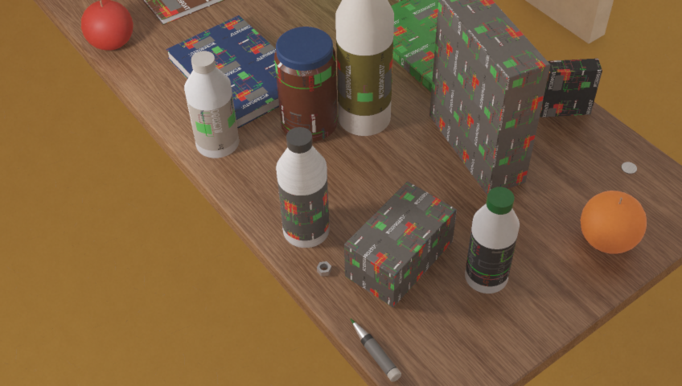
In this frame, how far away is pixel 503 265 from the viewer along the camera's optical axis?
106.6cm

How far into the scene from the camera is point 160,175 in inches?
97.99

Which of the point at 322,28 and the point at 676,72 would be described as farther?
the point at 676,72

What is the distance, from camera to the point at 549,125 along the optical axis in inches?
50.78

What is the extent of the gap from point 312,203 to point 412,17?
0.47 m

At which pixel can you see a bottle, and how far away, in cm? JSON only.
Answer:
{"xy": [303, 190], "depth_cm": 107.0}

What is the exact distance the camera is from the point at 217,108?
1192 millimetres

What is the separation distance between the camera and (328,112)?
1.24 metres

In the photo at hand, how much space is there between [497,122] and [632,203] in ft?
0.63

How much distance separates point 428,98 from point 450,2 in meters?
0.22

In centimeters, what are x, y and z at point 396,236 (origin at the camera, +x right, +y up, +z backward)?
(6.6, -5.3, -108.0)

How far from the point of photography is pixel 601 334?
2.14 m

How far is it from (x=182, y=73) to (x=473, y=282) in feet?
1.86

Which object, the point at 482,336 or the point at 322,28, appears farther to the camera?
the point at 322,28

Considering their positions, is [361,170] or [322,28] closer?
[361,170]

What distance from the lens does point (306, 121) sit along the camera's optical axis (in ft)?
4.06

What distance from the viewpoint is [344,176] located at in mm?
1234

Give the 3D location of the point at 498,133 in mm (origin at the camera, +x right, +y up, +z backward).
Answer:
(195, 73, -1114)
